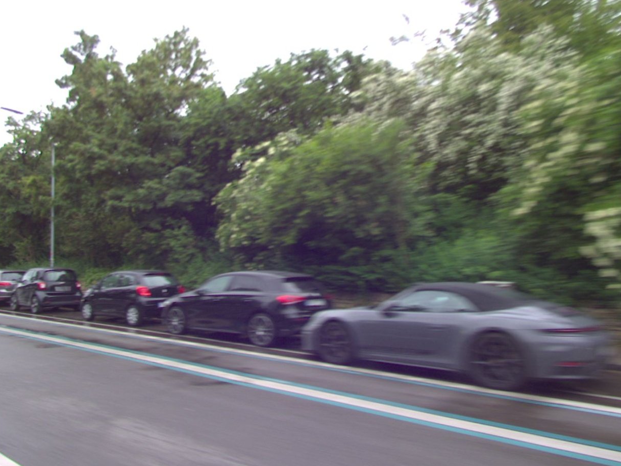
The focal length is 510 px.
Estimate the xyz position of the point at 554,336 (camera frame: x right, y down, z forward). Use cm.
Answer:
(286, 119, 618)

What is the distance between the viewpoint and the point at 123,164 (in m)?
18.3

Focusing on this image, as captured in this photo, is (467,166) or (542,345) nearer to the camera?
(542,345)

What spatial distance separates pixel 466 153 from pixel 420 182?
2417 millimetres

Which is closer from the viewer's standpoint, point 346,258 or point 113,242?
point 346,258

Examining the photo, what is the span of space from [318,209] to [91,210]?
13744 mm

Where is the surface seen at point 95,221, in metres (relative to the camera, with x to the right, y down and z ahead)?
(-9.89, -0.53, 22.71)

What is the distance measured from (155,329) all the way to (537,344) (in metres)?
8.76

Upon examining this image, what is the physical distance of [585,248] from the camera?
995cm

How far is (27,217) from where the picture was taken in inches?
1101

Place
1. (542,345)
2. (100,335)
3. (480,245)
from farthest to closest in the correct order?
(480,245) → (100,335) → (542,345)

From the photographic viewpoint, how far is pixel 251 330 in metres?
9.76

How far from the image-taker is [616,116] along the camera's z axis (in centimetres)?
980

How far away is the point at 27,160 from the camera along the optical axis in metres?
29.0

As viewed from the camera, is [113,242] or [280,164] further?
[113,242]

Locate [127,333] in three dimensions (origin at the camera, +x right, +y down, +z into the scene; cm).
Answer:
(-409, 217, 1103)

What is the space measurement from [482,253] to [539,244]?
1.11m

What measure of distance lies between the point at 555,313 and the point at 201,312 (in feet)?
22.8

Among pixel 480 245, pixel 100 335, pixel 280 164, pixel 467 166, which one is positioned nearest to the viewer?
pixel 100 335

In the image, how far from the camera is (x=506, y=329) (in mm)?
6469

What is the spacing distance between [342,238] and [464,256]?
3391 mm

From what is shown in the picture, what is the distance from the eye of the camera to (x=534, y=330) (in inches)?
247

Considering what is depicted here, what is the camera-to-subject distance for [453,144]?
15194 mm
